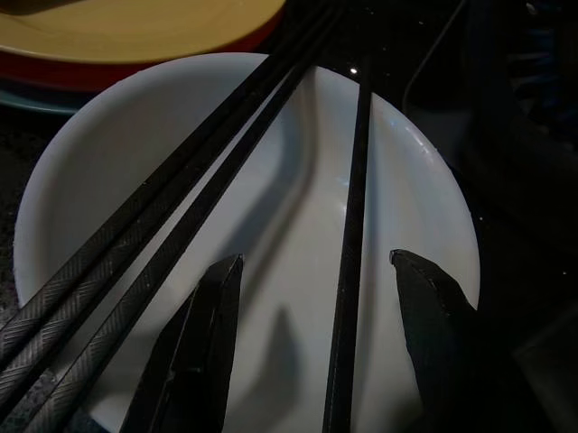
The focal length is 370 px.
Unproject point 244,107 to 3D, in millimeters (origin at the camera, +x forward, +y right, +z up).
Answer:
(130, -16, 37)

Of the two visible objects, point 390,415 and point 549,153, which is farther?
point 549,153

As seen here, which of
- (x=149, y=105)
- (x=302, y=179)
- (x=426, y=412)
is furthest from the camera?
(x=302, y=179)

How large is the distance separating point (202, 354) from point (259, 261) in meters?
0.090

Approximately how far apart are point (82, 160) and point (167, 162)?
35 millimetres

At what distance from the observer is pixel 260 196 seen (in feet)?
0.561

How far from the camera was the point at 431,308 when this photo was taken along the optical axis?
0.275 feet

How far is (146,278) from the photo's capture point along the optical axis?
8.8 cm

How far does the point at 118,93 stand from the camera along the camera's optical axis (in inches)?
5.06

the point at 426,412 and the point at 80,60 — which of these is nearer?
the point at 426,412

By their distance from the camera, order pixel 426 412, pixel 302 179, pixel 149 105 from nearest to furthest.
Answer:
pixel 426 412
pixel 149 105
pixel 302 179

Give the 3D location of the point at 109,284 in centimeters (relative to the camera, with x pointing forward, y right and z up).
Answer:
(8.4, -4.1, -1.7)

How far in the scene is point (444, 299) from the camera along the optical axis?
8.1 centimetres

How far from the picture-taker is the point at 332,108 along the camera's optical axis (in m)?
0.168

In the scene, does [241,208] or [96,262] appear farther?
[241,208]

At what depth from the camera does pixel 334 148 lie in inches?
6.91

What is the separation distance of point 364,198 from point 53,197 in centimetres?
10.0

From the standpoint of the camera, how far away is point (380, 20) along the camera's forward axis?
274mm

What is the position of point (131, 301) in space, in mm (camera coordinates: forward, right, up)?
(83, -36, -21)

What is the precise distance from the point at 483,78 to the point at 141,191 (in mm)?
163

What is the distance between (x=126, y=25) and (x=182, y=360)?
0.626ft

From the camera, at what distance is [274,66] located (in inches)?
5.92

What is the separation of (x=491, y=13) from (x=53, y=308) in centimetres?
20.6
